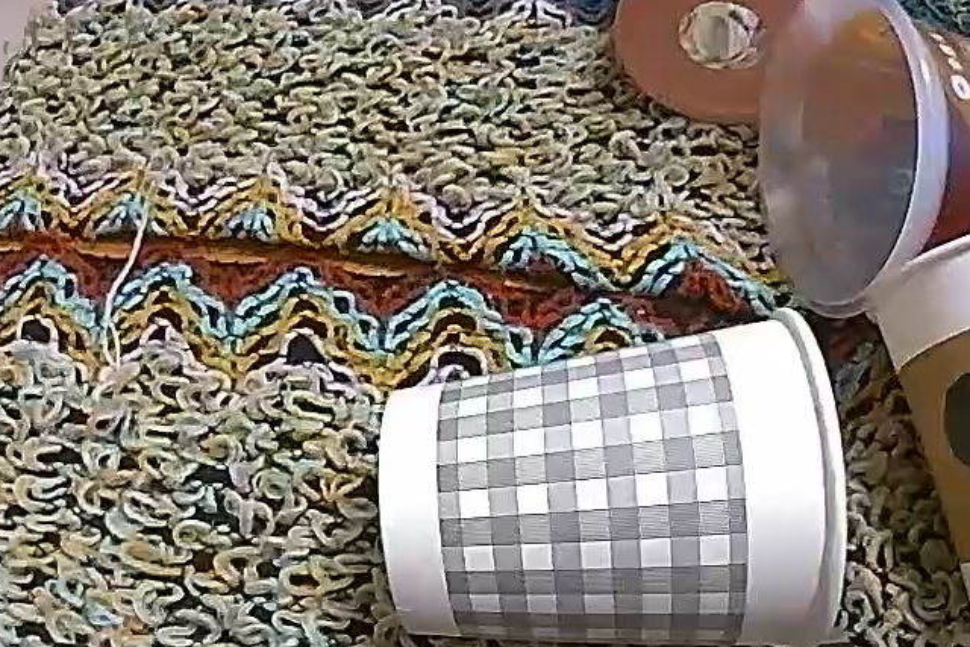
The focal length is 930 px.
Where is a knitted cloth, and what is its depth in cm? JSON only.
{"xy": [288, 179], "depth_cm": 27.5}
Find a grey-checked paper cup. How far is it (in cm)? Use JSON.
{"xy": [599, 505], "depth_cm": 16.2}
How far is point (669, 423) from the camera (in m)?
0.16
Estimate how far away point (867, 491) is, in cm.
22.2
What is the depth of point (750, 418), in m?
0.16
